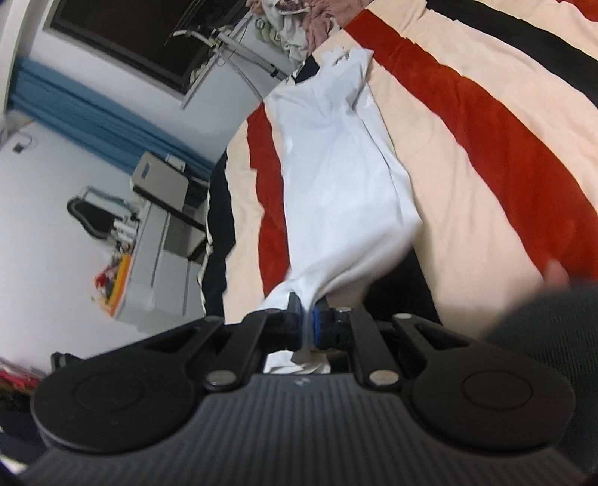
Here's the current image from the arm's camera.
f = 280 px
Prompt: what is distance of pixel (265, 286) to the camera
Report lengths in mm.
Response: 461

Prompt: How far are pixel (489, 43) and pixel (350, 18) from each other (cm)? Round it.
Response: 85

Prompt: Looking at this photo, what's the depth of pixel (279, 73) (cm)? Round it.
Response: 143

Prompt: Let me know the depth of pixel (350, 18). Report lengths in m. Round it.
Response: 0.89

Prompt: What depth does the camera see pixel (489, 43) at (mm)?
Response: 290

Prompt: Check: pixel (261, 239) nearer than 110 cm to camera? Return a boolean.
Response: True

